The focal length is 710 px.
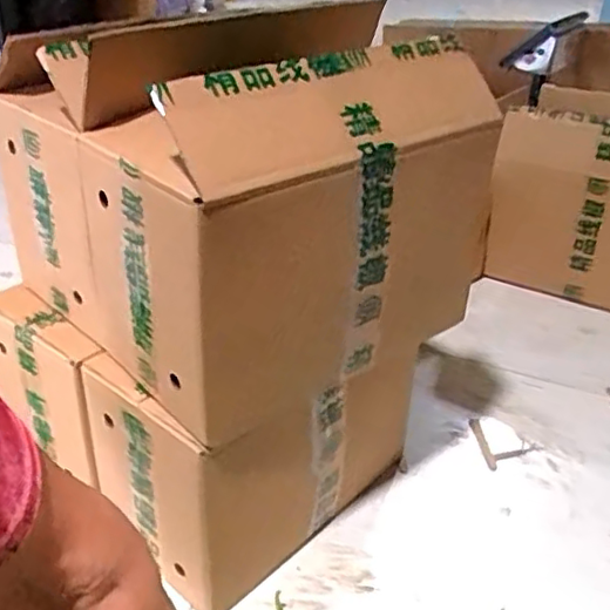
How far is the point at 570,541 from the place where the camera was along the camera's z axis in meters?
0.87

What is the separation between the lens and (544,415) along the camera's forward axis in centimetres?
107.9

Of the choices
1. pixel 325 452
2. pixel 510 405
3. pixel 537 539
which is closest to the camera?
pixel 325 452

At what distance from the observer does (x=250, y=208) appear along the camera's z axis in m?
0.53

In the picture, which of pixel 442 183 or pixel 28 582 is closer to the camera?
pixel 28 582

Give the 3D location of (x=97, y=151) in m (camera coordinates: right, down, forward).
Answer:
(-0.179, -0.132, 0.604)

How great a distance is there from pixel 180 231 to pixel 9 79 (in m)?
0.34

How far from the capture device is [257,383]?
0.63 meters

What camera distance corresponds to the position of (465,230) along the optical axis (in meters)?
0.78

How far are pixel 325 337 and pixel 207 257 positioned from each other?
159 mm

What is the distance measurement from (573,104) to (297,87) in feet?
3.02

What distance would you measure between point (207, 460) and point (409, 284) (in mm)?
304

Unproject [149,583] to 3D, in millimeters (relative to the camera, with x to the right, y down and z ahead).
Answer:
(-81, 145, 366)

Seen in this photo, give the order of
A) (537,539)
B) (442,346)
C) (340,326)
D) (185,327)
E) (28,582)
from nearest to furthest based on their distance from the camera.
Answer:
1. (28,582)
2. (185,327)
3. (340,326)
4. (537,539)
5. (442,346)

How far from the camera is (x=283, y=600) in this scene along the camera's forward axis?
77.8 cm

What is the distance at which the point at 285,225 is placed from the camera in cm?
55.8

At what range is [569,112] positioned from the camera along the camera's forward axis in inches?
52.49

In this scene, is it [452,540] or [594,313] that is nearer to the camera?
[452,540]

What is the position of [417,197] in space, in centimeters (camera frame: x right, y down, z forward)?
(10.8, -10.4, 70.0)

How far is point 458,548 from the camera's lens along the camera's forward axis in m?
0.85

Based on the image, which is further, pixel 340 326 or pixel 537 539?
pixel 537 539

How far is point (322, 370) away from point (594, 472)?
0.50 m

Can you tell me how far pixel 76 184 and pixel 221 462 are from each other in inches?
11.43
